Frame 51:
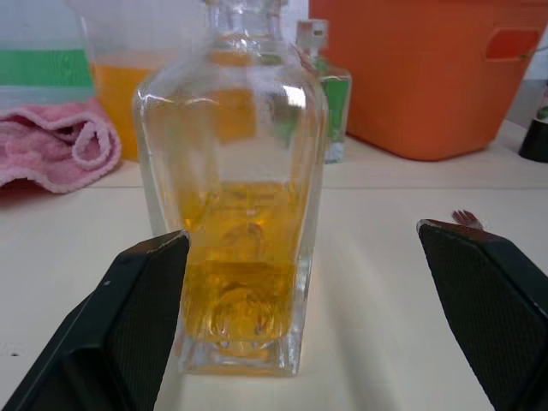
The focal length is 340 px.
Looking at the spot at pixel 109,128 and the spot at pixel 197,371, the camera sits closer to the spot at pixel 197,371.
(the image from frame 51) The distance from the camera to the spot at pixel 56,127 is 29.9 cm.
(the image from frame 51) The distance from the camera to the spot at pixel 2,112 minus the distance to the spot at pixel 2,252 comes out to 7.7 cm.
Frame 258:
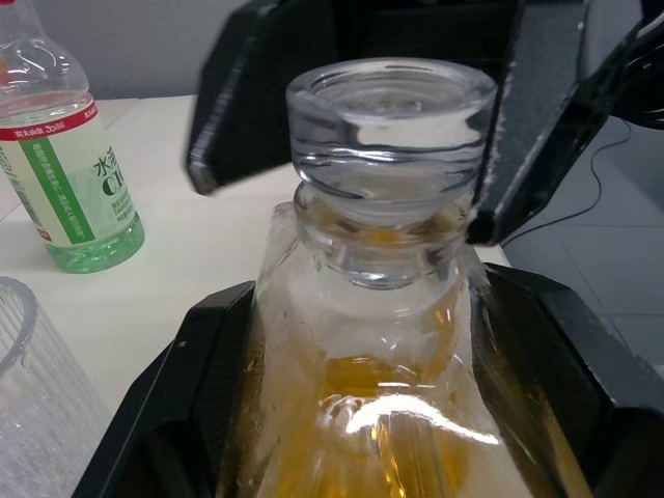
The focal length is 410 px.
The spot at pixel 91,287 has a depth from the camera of 26.4 cm.
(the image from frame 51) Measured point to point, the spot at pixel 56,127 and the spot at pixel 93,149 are 3.8 cm apart.
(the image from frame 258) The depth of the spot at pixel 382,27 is 9.7 cm.
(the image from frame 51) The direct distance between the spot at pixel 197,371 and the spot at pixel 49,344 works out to 9.5 cm.
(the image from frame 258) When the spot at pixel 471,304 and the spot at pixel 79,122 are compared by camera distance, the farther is the spot at pixel 79,122.
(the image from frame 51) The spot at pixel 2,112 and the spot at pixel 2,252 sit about 14.6 cm from each other.
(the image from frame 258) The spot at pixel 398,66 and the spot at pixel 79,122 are 23.3 cm apart.
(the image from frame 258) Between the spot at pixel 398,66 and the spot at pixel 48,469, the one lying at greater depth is the spot at pixel 48,469.
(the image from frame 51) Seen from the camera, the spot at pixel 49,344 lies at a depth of 5.7 cm.
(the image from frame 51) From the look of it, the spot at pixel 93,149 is 30.2 cm from the camera.
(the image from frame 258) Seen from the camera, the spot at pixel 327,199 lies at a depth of 6.3 cm.
